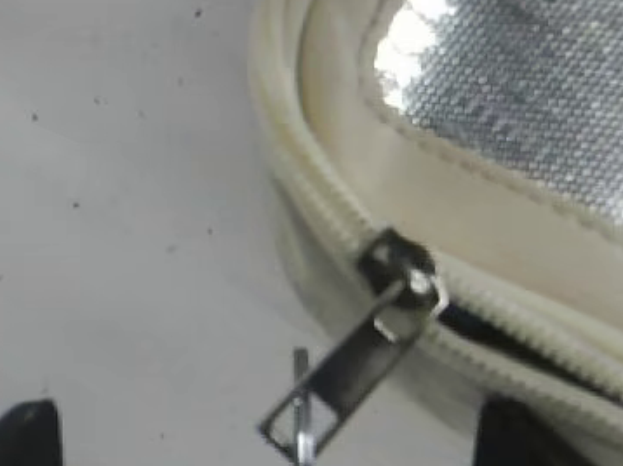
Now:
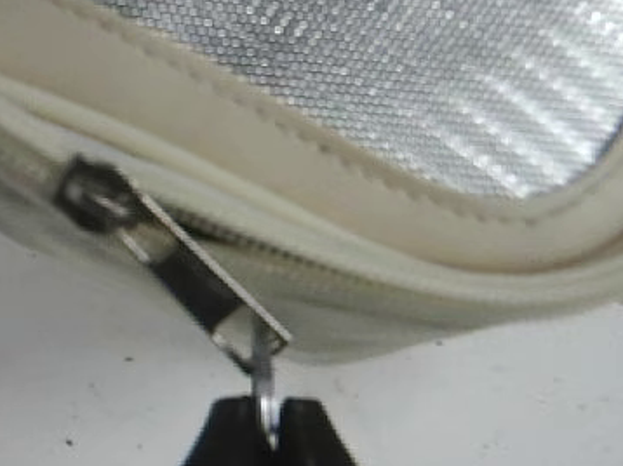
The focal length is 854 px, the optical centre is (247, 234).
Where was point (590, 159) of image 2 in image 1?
out of view
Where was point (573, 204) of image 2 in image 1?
out of view
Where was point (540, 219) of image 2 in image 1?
out of view
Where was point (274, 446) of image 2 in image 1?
on the gripper
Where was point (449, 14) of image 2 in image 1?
out of view
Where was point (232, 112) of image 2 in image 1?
out of view
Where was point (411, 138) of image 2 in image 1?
out of view
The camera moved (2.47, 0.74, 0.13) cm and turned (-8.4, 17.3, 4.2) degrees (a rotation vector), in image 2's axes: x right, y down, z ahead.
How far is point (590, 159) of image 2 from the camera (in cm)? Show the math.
Same point in image 1: out of view, so can't triangulate
Estimated depth ≈ 12.2 cm
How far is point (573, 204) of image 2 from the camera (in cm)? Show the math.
Same point in image 1: out of view, so can't triangulate
Estimated depth ≈ 12.1 cm
